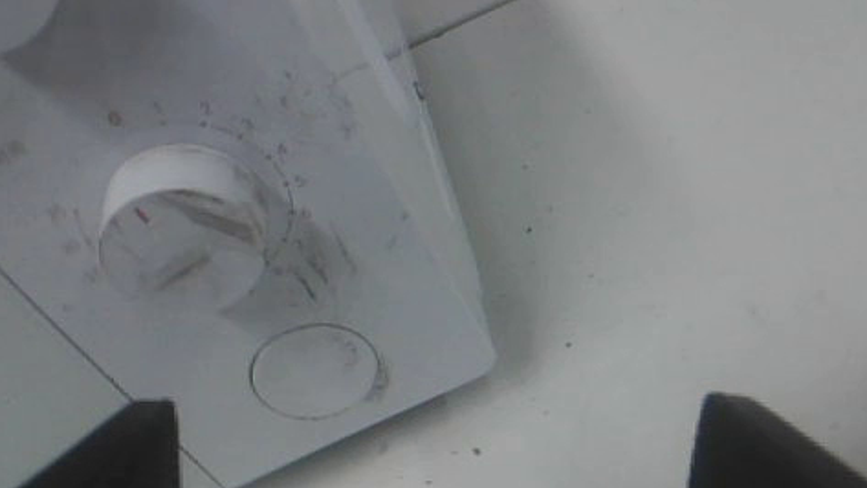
Query: If I put my fingers on the left side of the round door-release button at [318, 367], from the camera's view, are they between the round door-release button at [318, 367] and the timer dial?
Result: Yes.
Query: If the frame were rotated by one half-turn, where would the timer dial sit relative to the round door-release button at [318, 367], right or left?
Result: Right.
